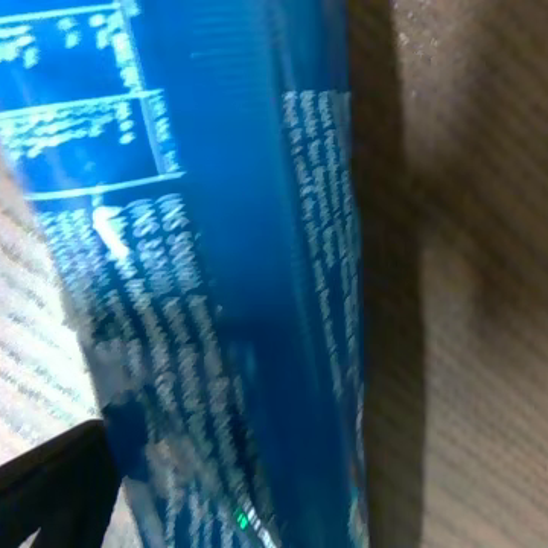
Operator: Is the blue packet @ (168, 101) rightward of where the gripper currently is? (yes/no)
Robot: no
